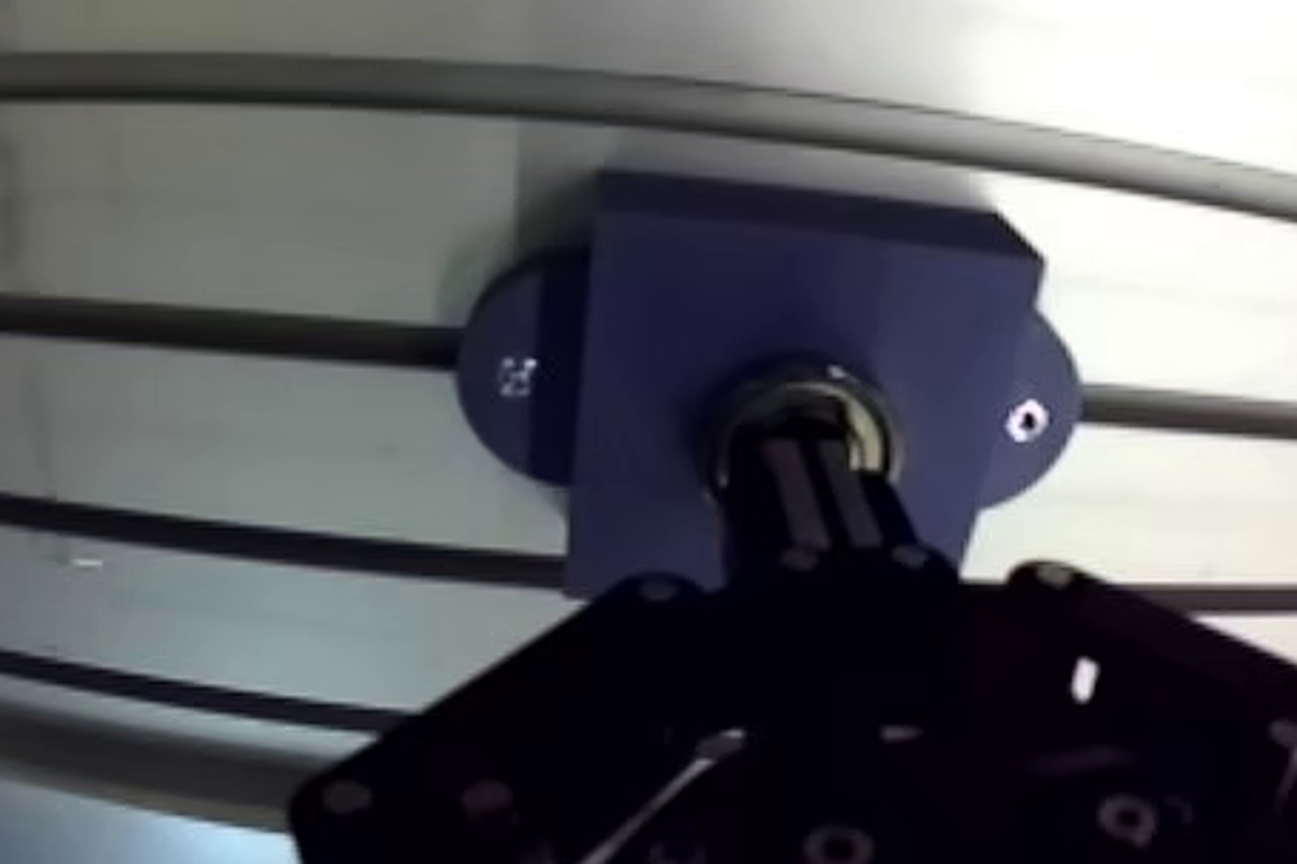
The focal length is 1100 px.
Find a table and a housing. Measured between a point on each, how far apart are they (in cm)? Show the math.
Table: at (263, 7), depth ≈ 17.6 cm
Housing: at (805, 275), depth ≈ 17.2 cm
Gap across the image ≈ 10.3 cm
Depth gap = 17.6 − 17.2 = 0.4 cm
Total distance = √(gap across the image² + depth gap²) = √(10.3² + 0.4²) = 10.3 cm
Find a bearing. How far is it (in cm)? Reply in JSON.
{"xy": [810, 374], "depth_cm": 17.7}
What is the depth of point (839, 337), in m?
0.177
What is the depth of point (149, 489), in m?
0.221
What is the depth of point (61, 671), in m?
0.252
